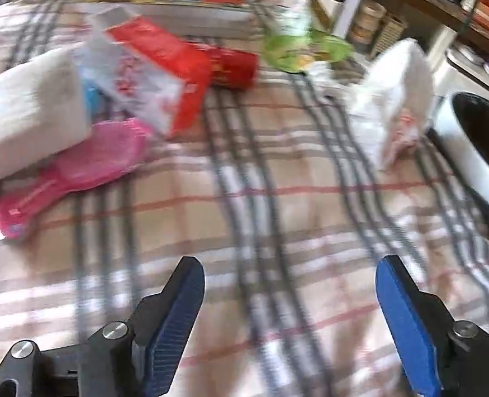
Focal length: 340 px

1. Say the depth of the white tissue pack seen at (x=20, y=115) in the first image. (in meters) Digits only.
0.134
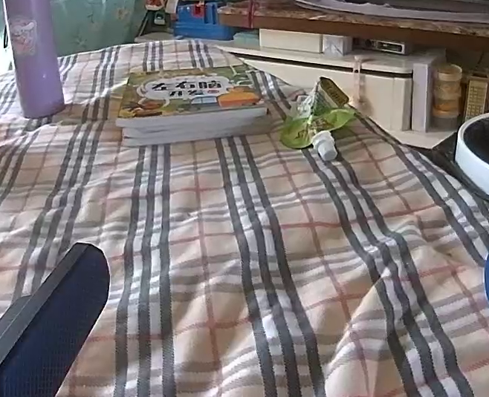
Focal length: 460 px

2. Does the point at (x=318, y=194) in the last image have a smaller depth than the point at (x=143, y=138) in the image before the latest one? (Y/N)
N.
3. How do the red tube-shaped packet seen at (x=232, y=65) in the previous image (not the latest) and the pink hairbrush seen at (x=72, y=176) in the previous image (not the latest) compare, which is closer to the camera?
pink hairbrush
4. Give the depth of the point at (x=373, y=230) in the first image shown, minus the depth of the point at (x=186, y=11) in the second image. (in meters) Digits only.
-1.449
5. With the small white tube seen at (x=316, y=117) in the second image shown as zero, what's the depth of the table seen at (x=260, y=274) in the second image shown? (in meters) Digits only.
-0.142
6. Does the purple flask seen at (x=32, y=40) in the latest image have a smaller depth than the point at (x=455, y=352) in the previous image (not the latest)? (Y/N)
N.
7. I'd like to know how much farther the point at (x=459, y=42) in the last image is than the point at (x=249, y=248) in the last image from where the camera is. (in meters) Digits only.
0.801
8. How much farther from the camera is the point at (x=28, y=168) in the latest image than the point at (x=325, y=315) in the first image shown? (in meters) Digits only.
0.254
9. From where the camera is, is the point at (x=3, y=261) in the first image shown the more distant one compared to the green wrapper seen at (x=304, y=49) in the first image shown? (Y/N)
N.
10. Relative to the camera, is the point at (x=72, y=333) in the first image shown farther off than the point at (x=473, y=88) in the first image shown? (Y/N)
N.
